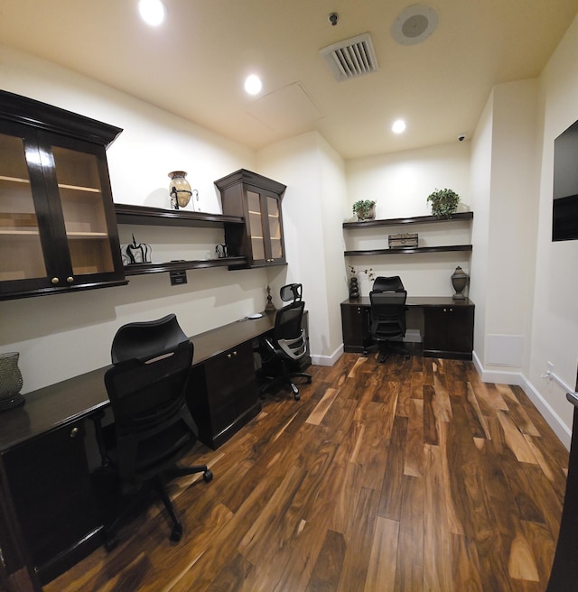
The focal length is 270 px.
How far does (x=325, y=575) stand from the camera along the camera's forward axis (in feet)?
4.29

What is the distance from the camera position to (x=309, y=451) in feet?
7.06

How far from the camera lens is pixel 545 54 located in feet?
7.06

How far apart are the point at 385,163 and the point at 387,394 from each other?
3.55 m

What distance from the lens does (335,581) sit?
1.28 m

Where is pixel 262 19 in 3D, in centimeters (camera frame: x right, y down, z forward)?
(-17, -178, 171)

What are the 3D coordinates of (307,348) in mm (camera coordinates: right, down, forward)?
(266, 760, 3826)

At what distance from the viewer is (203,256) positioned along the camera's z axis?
2.91 meters

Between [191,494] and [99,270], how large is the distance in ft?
5.50

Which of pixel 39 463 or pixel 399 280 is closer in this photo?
pixel 39 463

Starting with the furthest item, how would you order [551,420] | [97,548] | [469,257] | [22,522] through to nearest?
[469,257] > [551,420] > [97,548] > [22,522]

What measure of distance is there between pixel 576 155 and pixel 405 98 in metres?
1.79

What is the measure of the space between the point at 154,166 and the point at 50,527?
2.64 meters

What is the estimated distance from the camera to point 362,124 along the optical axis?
10.6 feet

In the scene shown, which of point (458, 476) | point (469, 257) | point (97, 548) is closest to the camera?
point (97, 548)

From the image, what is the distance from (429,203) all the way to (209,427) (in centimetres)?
430

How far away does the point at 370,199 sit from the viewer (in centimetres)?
450

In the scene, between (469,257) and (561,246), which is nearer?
(561,246)

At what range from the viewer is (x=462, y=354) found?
11.9ft

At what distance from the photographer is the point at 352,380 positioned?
10.8 ft

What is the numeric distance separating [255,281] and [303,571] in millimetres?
2895

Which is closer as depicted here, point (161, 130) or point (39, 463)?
point (39, 463)

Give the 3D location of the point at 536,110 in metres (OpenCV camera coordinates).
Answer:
(2.31, -1.73, 2.49)
